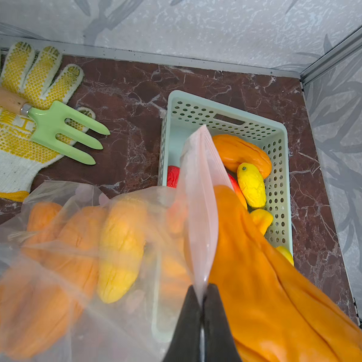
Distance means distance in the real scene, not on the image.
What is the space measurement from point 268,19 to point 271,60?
142 millimetres

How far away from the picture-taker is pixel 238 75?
48.9 centimetres

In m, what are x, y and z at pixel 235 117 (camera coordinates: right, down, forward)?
(0.105, -0.113, 0.374)

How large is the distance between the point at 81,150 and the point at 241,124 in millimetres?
294

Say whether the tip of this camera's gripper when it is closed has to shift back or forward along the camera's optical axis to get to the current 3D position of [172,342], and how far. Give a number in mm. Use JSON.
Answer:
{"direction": "back", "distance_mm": 29}

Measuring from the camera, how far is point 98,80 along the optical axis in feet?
1.24

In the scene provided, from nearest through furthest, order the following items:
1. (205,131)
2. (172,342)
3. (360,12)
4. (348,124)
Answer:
(172,342) < (205,131) < (360,12) < (348,124)

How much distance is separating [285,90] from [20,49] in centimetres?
57.6

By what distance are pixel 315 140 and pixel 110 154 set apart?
0.62 m

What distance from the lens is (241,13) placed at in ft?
1.25

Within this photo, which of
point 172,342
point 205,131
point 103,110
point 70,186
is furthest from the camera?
point 103,110

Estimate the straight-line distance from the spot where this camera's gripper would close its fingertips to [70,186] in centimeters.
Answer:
29.3

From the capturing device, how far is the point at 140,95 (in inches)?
15.72

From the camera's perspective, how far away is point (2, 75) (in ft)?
1.07

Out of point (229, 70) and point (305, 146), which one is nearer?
point (229, 70)

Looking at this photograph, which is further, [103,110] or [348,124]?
[348,124]

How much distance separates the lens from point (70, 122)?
34.7cm

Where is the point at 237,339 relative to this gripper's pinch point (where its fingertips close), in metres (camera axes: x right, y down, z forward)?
(0.021, 0.032, 0.014)

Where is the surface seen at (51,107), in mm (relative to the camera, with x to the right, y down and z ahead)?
(-196, -106, 337)

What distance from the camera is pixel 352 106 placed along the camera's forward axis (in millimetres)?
509

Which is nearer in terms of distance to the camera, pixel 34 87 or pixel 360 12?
pixel 34 87

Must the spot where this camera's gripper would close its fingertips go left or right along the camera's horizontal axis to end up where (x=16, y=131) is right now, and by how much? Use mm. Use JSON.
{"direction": "left", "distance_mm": 244}

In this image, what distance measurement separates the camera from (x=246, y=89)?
0.49 meters

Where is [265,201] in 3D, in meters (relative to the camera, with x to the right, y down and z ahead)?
(0.186, 0.041, 0.422)

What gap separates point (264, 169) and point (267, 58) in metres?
0.32

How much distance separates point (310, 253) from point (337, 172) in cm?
26.3

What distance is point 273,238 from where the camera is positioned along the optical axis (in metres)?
0.40
